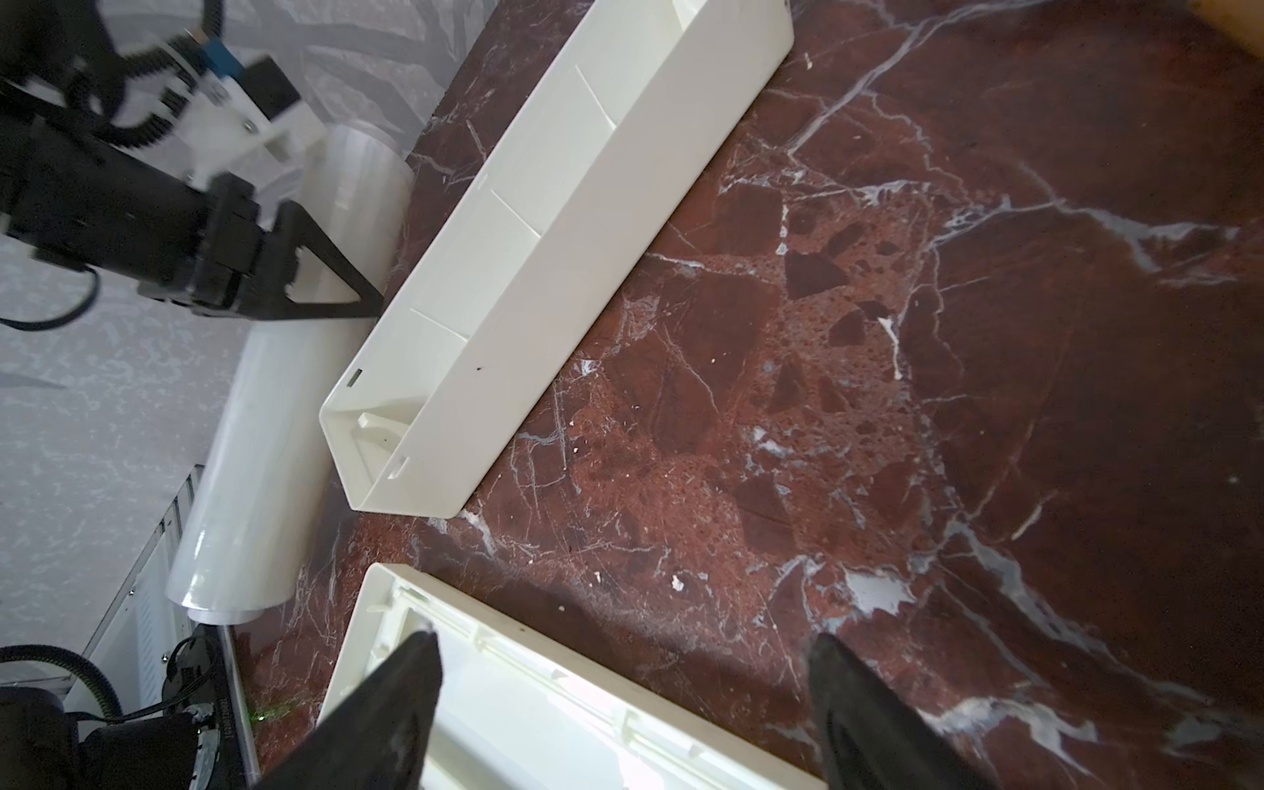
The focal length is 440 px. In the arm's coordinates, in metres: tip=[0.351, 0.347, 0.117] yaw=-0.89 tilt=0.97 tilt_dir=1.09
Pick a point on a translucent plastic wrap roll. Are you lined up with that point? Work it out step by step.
Translucent plastic wrap roll: at (257, 503)
Where the gripper would land if it went straight down: (754, 626)
Error right in the picture ≈ -0.297 m
Error up in the picture ≈ 0.061 m
Picture right, in the arm's axes = (cos(yaw), sin(yaw)) = (cos(-0.89), sin(-0.89)) = (0.629, -0.777)
Picture up, in the arm's axes = (-sin(yaw), cos(yaw)) = (0.777, 0.629)
Move = error right × picture right + error up × picture up = -0.297 × (0.629, -0.777) + 0.061 × (0.777, 0.629) = (-0.139, 0.269) m
Target = tip + move = (0.351, 0.347) + (-0.139, 0.269) = (0.212, 0.616) m
Distance to move = √((-0.139)² + 0.269²) = 0.303 m
Lined up (within 0.02 m)? 0.303 ≥ 0.02, so no
